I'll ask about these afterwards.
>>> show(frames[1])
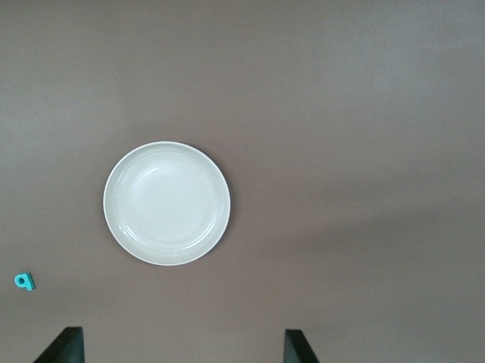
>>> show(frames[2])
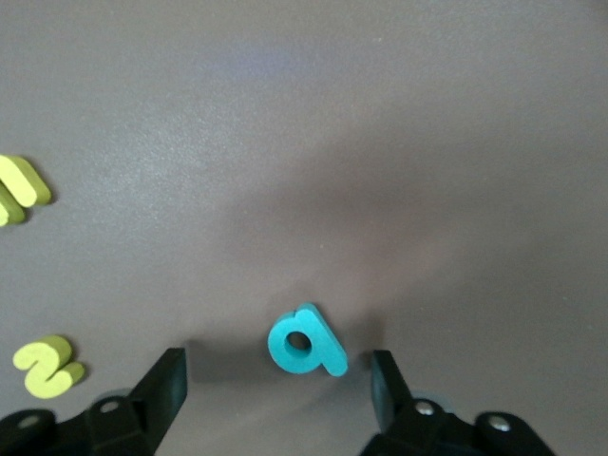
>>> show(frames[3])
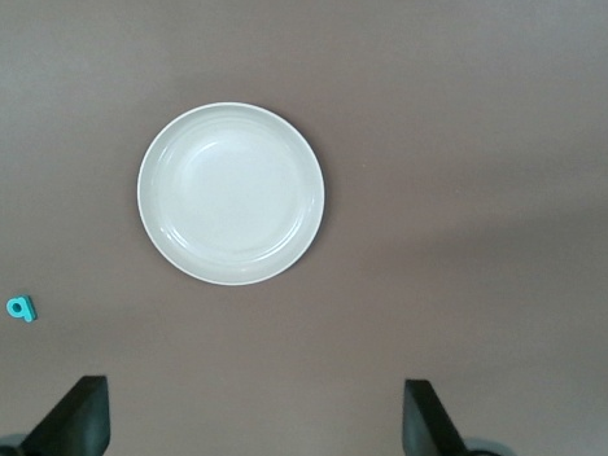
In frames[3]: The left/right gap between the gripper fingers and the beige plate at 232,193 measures 5.3 cm to the left.
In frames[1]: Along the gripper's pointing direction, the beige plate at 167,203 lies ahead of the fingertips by 39.7 cm.
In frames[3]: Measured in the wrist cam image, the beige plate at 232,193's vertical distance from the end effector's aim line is 3.0 cm up.
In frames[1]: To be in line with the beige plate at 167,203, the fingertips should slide 5.3 cm to the left.
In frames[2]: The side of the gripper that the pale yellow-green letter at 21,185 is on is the left.
